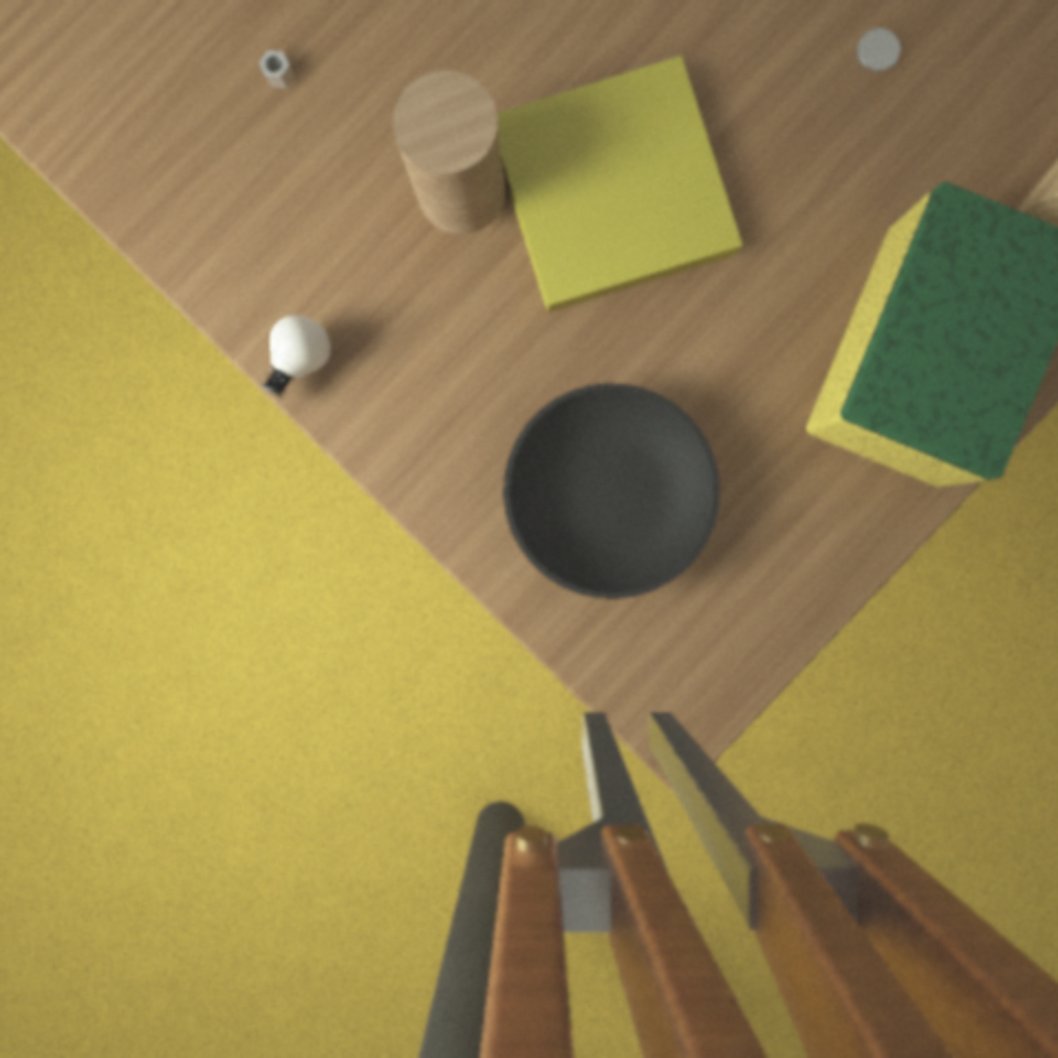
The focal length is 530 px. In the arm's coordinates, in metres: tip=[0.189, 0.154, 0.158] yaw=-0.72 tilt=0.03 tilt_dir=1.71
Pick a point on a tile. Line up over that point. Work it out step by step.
Tile: pixel (616, 184)
Where the gripper would land: (589, 642)
Offset right in the picture ≈ 0.012 m
Offset up in the picture ≈ 0.226 m
Picture right, in the arm's axes = (cos(yaw), sin(yaw)) = (cos(-0.72), sin(-0.72)) = (0.752, -0.659)
Picture up, in the arm's axes = (-sin(yaw), cos(yaw)) = (0.659, 0.752)
Move = offset right × picture right + offset up × picture up = 0.012 × (0.752, -0.659) + 0.226 × (0.659, 0.752) = (0.158, 0.162) m
Target = tip + move = (0.189, 0.154) + (0.158, 0.162) = (0.347, 0.316) m
Length of the move = √(0.158² + 0.162²) = 0.226 m
Lined up before the move (within 0.02 m)? 0.226 ≥ 0.02, so no
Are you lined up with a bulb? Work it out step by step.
Bulb: pixel (296, 351)
Where the gripper would land: (589, 642)
Offset right in the picture ≈ -0.137 m
Offset up in the picture ≈ 0.138 m
Picture right, in the arm's axes = (cos(yaw), sin(yaw)) = (cos(-0.72), sin(-0.72)) = (0.752, -0.659)
Picture up, in the arm's axes = (-sin(yaw), cos(yaw)) = (0.659, 0.752)
Move = offset right × picture right + offset up × picture up = -0.137 × (0.752, -0.659) + 0.138 × (0.659, 0.752) = (-0.012, 0.194) m
Target = tip + move = (0.189, 0.154) + (-0.012, 0.194) = (0.177, 0.348) m
Length of the move = √((-0.012)² + 0.194²) = 0.194 m
Lined up (within 0.02 m)? 0.194 ≥ 0.02, so no
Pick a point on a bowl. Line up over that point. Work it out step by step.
Bowl: pixel (611, 490)
Where the gripper would land: (589, 642)
Offset right in the picture ≈ 0.011 m
Offset up in the picture ≈ 0.076 m
Picture right, in the arm's axes = (cos(yaw), sin(yaw)) = (cos(-0.72), sin(-0.72)) = (0.752, -0.659)
Picture up, in the arm's axes = (-sin(yaw), cos(yaw)) = (0.659, 0.752)
Move = offset right × picture right + offset up × picture up = 0.011 × (0.752, -0.659) + 0.076 × (0.659, 0.752) = (0.058, 0.050) m
Target = tip + move = (0.189, 0.154) + (0.058, 0.050) = (0.247, 0.204) m
Length of the move = √(0.058² + 0.050²) = 0.077 m
Lined up before the move (within 0.02 m)? 0.077 ≥ 0.02, so no
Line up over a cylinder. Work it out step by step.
Cylinder: pixel (450, 150)
Where the gripper would land: (589, 642)
Offset right in the picture ≈ -0.063 m
Offset up in the picture ≈ 0.216 m
Picture right, in the arm's axes = (cos(yaw), sin(yaw)) = (cos(-0.72), sin(-0.72)) = (0.752, -0.659)
Picture up, in the arm's axes = (-sin(yaw), cos(yaw)) = (0.659, 0.752)
Move = offset right × picture right + offset up × picture up = -0.063 × (0.752, -0.659) + 0.216 × (0.659, 0.752) = (0.095, 0.204) m
Target = tip + move = (0.189, 0.154) + (0.095, 0.204) = (0.284, 0.358) m
Length of the move = √(0.095² + 0.204²) = 0.225 m
Lined up before the move (within 0.02 m)? 0.225 ≥ 0.02, so no
